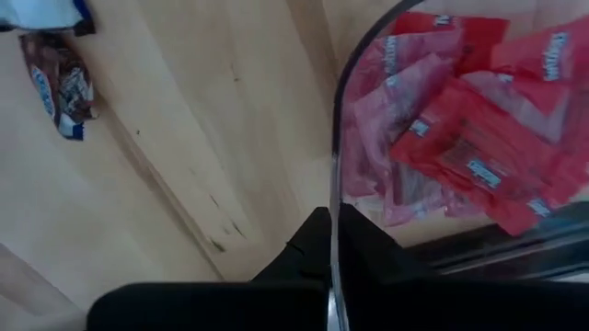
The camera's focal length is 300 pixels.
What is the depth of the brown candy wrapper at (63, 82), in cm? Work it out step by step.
Physical size ≈ 2.5 cm
Edge pixels: (40, 93), (87, 71)
Apparent size = √((87 - 40)² + (93 - 71)²) = 52 px
Depth = focal length · physical size / apparent size = 300 · 2.5 / 52 = 14.4 cm
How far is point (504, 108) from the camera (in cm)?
15.8
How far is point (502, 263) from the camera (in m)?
0.26
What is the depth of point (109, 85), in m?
0.17
